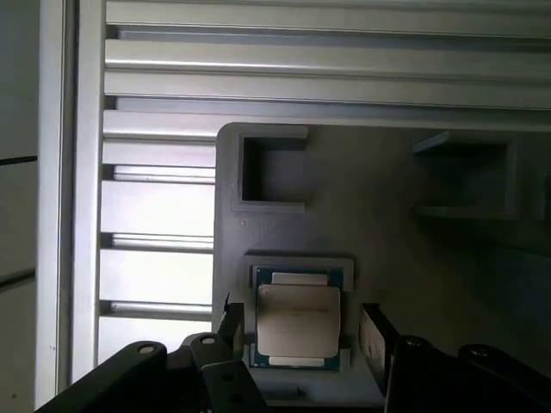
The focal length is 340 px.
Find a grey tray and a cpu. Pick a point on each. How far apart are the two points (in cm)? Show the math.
Grey tray: pixel (387, 241), depth ≈ 18.6 cm
Cpu: pixel (298, 320), depth ≈ 17.4 cm
Gap across the image ≈ 6.4 cm
Depth gap = 18.6 − 17.4 = 1.2 cm
Distance = √(gap across the image² + depth gap²) = √(6.4² + 1.2²) = 6.5 cm
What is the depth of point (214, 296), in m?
0.189
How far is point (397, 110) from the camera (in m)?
0.192
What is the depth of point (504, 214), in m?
0.147
